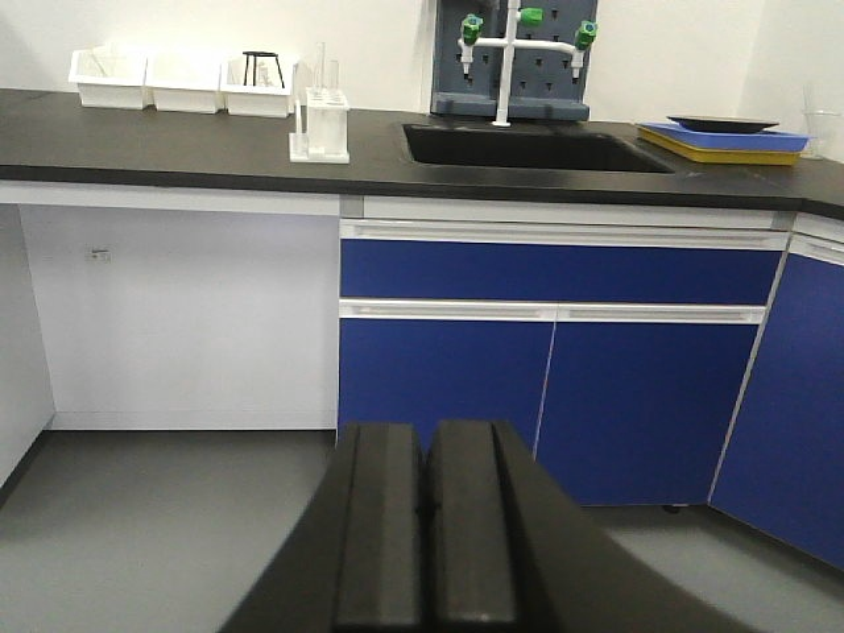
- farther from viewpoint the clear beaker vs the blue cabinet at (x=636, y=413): The clear beaker.
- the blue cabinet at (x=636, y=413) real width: 14.8 in.
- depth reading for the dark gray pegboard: 67.8 in.
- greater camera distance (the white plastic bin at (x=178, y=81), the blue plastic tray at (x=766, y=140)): The white plastic bin.
